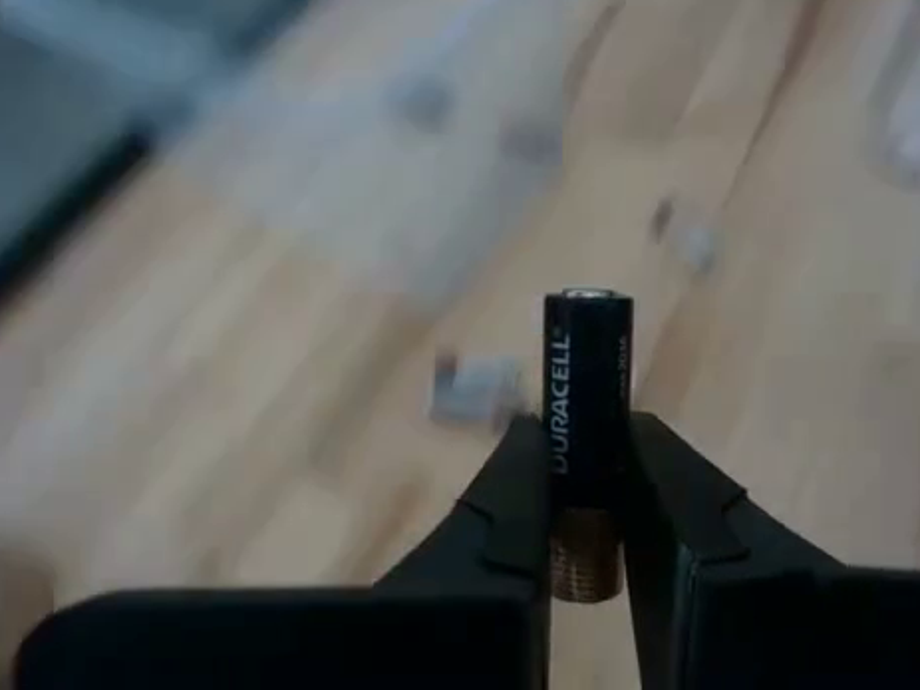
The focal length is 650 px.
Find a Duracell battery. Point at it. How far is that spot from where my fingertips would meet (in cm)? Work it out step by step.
Where the fingertips would meet: pixel (562, 450), depth ≈ 11.0 cm
Duracell battery: pixel (585, 313), depth ≈ 9.8 cm
Ahead = object depth - fingertip depth = 9.8 - 11.0 = -1.2 cm
Right of the fingertips ≈ 0.2 cm
Down from the fingertips ≈ -2.3 cm
Total distance = sqrt(ahead^2 + right^2 + down^2) = sqrt((-1.2)^2 + 0.2^2 + (-2.3)^2) = 2.6 cm
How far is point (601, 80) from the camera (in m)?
0.442
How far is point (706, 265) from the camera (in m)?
0.347
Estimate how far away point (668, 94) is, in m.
0.425
